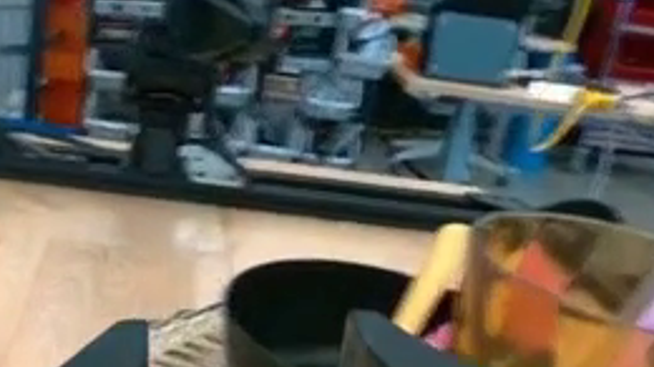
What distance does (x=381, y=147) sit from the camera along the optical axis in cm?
390.2

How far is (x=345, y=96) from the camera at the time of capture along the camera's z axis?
234.7 cm

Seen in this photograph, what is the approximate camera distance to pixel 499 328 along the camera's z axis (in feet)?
0.816

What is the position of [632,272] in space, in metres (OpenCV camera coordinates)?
(0.098, 0.030, 0.292)

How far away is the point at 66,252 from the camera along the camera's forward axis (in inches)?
22.98

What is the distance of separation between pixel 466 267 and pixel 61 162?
0.537 meters

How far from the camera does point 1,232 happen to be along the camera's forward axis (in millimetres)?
593

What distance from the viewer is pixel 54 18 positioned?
258.8cm

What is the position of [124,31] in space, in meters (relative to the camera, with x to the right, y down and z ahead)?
(-0.150, -0.113, 0.586)

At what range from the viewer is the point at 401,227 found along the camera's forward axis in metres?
0.806

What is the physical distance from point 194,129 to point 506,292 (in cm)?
56.0

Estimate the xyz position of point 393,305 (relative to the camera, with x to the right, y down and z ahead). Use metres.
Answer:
(0.037, 0.073, 0.500)

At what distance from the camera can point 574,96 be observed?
2464 mm

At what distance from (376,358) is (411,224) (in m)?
0.720

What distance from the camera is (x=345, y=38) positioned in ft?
7.506
